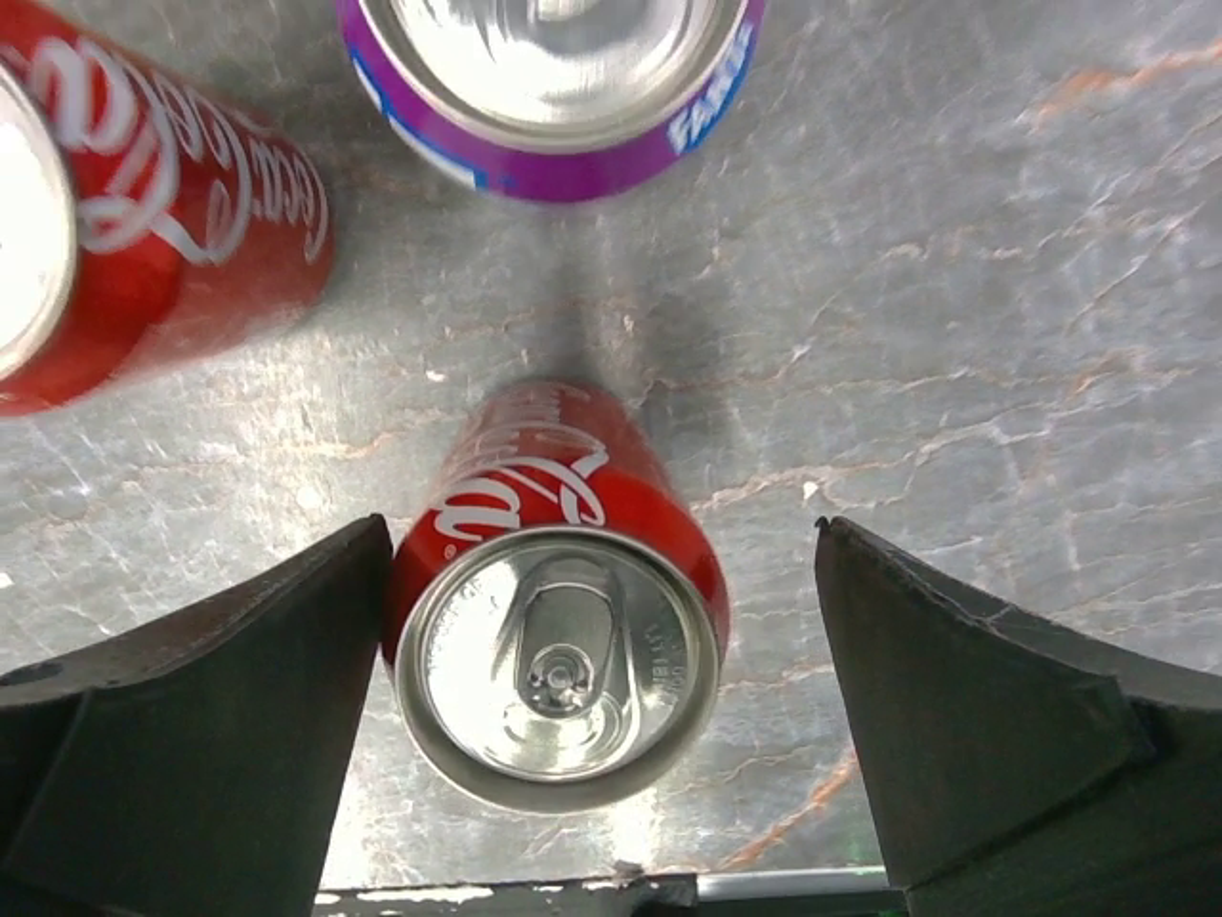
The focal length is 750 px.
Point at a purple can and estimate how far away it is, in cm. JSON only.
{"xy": [556, 79], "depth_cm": 10.1}
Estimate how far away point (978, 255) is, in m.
0.225
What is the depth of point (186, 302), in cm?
12.3
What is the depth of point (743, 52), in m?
0.111
